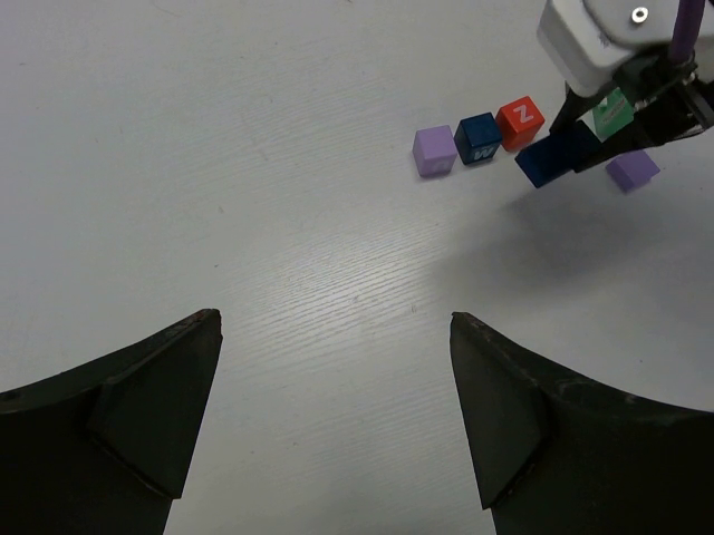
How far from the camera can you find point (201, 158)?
1.339 ft

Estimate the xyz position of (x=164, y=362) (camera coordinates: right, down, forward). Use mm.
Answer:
(-44, 22, 105)

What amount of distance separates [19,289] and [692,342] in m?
0.57

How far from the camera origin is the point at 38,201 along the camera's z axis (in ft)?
1.31

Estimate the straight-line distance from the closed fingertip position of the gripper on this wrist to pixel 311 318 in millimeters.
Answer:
220

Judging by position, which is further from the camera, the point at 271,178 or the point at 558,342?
the point at 271,178

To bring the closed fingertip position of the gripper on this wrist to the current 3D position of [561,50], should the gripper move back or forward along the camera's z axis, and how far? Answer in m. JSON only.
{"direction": "forward", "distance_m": 0.035}

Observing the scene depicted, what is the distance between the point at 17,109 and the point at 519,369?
0.53m

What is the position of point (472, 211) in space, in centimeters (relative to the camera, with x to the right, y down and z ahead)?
(11.0, -5.4, 38.8)

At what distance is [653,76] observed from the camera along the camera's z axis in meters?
0.18

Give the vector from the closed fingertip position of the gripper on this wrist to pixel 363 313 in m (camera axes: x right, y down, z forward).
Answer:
(0.017, 0.018, 0.218)

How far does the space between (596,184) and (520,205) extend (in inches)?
2.89

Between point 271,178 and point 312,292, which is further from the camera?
point 271,178

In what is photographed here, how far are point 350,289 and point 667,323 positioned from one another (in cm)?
26.5

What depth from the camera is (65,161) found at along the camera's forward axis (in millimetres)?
411

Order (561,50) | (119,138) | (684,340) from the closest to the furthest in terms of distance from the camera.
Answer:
(561,50) < (684,340) < (119,138)

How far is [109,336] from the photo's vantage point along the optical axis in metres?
0.37

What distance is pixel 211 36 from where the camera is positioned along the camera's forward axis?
443mm

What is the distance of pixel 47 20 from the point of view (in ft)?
1.49

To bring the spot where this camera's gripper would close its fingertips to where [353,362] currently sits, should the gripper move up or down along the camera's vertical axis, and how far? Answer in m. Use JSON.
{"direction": "down", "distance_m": 0.057}

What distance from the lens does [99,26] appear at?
1.476 feet

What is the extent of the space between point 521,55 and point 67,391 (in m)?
0.48

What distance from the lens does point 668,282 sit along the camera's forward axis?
1.206 feet

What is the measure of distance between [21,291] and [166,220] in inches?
5.45

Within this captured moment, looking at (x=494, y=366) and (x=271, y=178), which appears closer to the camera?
(x=494, y=366)

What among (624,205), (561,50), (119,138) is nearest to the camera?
(561,50)

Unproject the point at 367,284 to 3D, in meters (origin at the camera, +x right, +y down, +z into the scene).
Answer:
(0.016, 0.011, 0.373)
